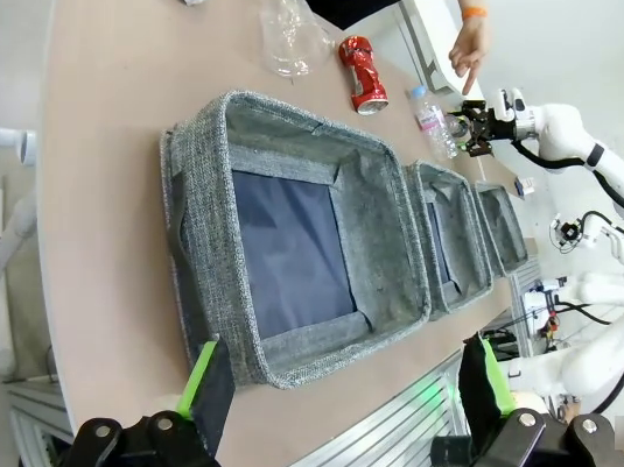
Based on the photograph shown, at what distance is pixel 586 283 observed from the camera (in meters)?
1.759

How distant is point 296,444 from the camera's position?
376mm

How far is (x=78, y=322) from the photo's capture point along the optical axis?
0.832 feet

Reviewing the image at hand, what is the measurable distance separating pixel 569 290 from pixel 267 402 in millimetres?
2026

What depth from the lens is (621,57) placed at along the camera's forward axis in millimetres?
2981

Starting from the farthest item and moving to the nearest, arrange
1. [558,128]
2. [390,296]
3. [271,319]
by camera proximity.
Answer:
[558,128]
[390,296]
[271,319]

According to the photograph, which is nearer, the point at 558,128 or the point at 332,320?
the point at 332,320

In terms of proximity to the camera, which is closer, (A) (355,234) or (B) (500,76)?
(A) (355,234)

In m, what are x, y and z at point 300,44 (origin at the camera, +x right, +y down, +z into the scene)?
(-0.018, -0.276, 0.575)

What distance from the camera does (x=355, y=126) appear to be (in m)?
0.637

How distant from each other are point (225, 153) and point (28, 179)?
985mm

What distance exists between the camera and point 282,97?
506mm

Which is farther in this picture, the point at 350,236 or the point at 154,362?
the point at 350,236

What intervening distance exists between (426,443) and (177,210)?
2.643 ft

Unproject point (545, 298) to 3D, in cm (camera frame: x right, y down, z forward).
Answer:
(123.0, 34.3, 197.9)

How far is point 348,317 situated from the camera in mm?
479

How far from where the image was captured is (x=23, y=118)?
3.236 feet

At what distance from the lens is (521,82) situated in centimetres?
364.3

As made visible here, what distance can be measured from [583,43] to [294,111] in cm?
397.3

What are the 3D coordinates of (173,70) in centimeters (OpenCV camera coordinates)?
(-13.5, -15.9, 37.5)

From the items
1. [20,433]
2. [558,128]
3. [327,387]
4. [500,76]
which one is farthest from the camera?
[500,76]

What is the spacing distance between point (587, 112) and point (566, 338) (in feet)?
7.270

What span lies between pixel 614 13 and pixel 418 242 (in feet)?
12.322
